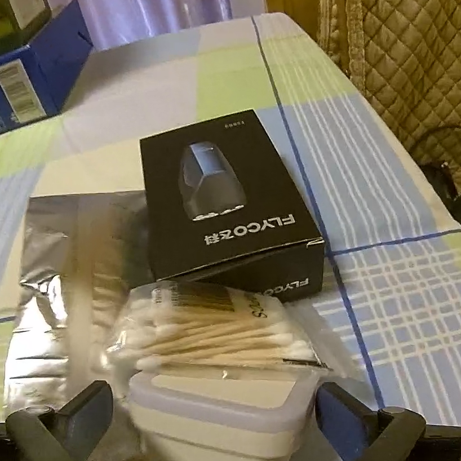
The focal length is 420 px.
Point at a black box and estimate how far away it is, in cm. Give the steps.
Location: (227, 203)
Edge pixels: (148, 214), (304, 202)
Apparent span = √((304 − 148)² + (214 − 202)²) = 156 px
True span ≈ 8.1 cm
Distance from the camera = focal length × true span / apparent span = 420 × 8.1 / 156 = 21.8 cm
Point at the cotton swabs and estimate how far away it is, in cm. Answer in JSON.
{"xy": [216, 332], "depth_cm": 15.1}
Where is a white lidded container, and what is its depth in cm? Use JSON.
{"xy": [221, 417], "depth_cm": 11.7}
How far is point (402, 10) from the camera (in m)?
0.442
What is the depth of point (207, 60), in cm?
43.8
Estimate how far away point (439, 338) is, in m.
0.193
